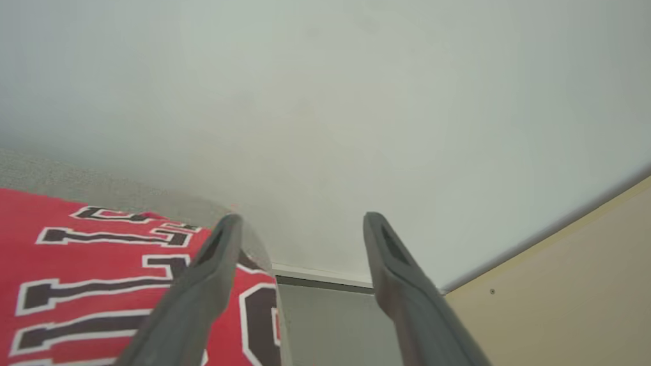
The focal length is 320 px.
> which one is more distant pixel [457, 358] or pixel [253, 16]
Pixel [253, 16].
> Estimate depth: pixel [522, 29]. Answer in cm.
39.7 cm.
> What depth would a depth sensor at the camera report for pixel [206, 129] in cm?
39.0 cm.
> depth of pixel [316, 49]
Answer in cm.
35.8 cm.
> How far does the camera sit from pixel [232, 137] in cm?
40.6 cm.
> How much distance separates the camera from pixel [153, 118] in cm?
36.5 cm.
